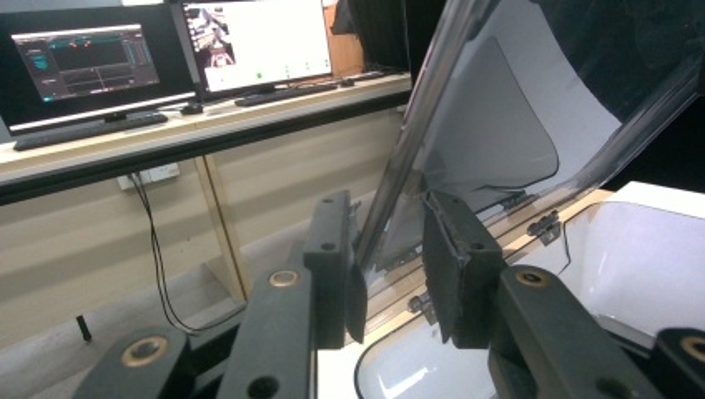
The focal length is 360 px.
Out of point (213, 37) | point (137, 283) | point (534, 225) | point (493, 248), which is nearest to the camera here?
point (493, 248)

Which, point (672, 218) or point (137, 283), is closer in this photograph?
point (672, 218)

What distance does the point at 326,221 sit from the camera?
0.287 feet

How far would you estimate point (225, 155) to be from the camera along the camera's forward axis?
1.269 meters

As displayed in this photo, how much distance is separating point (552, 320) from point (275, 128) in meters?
0.961

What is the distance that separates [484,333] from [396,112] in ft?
5.316

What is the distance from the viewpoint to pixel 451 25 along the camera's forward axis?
0.082 metres

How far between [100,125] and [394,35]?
132.7 cm

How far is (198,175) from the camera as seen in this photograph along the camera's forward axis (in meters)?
1.217

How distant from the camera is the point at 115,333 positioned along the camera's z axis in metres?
1.381

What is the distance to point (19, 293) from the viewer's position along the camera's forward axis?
1012 millimetres

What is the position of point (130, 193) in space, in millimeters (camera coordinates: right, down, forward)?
(-676, -17, 1094)

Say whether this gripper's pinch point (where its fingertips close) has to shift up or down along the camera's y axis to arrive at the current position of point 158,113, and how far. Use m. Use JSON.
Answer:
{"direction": "up", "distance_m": 0.331}

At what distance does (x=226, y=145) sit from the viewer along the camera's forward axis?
2.947ft

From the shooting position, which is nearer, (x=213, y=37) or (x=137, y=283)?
(x=137, y=283)

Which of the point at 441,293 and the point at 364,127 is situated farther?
the point at 364,127

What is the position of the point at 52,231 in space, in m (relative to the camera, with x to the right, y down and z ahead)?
(-0.852, 0.093, 1.017)

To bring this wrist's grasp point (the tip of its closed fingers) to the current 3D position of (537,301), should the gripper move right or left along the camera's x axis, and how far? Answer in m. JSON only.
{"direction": "right", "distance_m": 0.021}

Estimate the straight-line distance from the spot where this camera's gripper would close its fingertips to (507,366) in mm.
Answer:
55

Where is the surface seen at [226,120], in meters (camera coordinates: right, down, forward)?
(-0.410, -0.259, 1.182)

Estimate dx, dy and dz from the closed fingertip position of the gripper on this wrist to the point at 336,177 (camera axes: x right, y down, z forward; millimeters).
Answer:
(-74, -102, 1443)

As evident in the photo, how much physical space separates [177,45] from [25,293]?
3.151 ft

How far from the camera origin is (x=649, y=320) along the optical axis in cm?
26.5

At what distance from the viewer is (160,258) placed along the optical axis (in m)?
1.189

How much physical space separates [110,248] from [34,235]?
186 millimetres

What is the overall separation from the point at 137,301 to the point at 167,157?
1.024 m

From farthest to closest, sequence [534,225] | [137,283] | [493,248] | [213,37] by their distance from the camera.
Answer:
[213,37] > [137,283] > [534,225] > [493,248]
